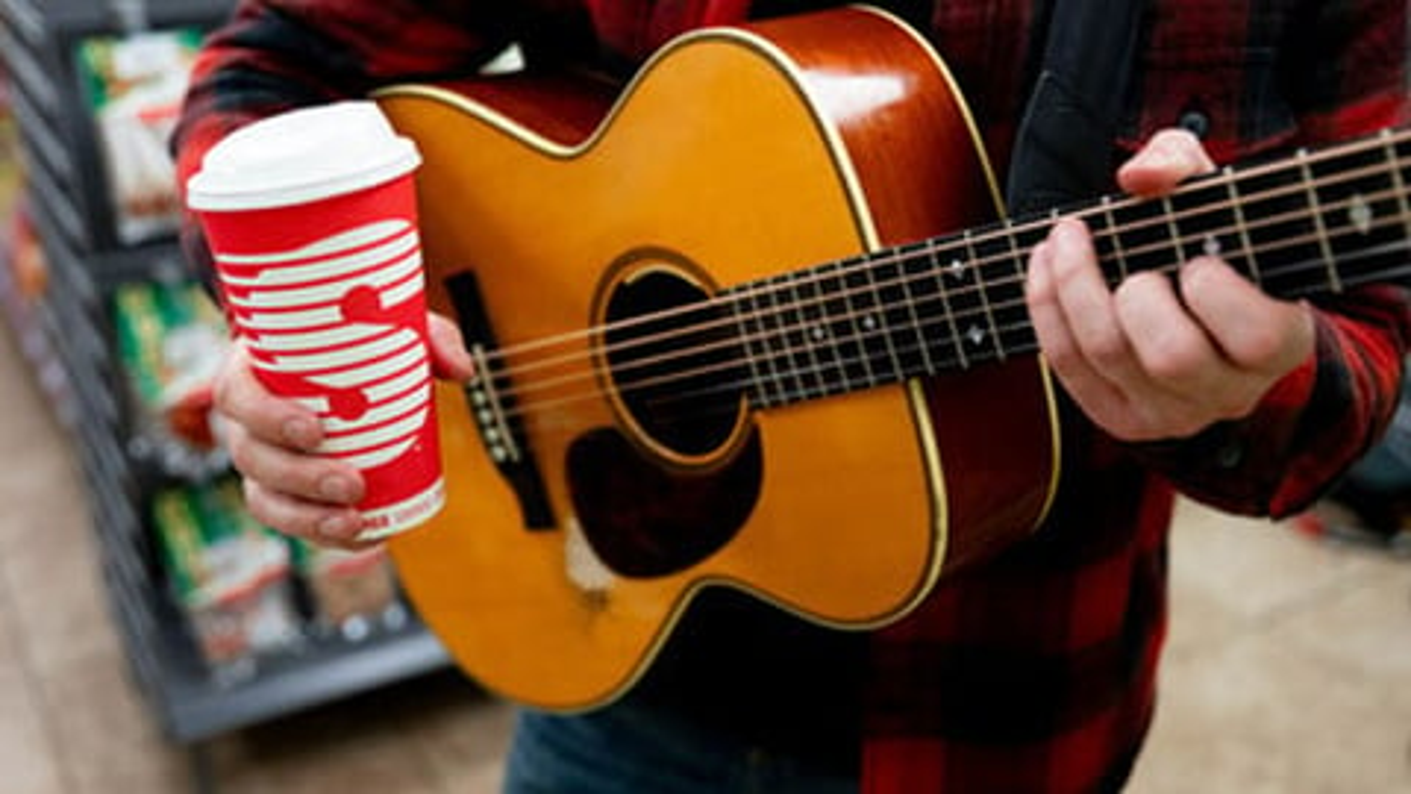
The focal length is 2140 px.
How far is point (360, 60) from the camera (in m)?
1.162
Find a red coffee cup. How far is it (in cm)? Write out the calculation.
Location: (333, 289)
Edge pixels: (277, 116), (407, 527)
Apparent size = sqrt((407 - 277)^2 + (527 - 116)^2) = 431 px
True size ≈ 17.7 cm
Depth = focal length * true size / apparent size = 2140 * 17.7 / 431 = 87.9 cm
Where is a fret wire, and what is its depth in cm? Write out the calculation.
Location: (1318, 219)
Edge pixels: (1300, 151), (1336, 289)
Apparent size = sqrt((1336 - 1300)^2 + (289 - 151)^2) = 143 px
True size ≈ 5.3 cm
Depth = focal length * true size / apparent size = 2140 * 5.3 / 143 = 79.3 cm
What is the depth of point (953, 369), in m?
0.912
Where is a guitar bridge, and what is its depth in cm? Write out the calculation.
Location: (498, 407)
Edge pixels: (454, 274), (536, 527)
Apparent size = sqrt((536 - 454)^2 + (527 - 274)^2) = 266 px
True size ≈ 14.1 cm
Depth = focal length * true size / apparent size = 2140 * 14.1 / 266 = 113.4 cm
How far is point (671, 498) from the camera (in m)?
1.077
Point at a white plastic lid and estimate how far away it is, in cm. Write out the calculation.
Location: (301, 157)
Edge pixels: (186, 186), (410, 139)
Apparent size = sqrt((410 - 186)^2 + (186 - 139)^2) = 229 px
True size ≈ 9.2 cm
Depth = focal length * true size / apparent size = 2140 * 9.2 / 229 = 86.0 cm
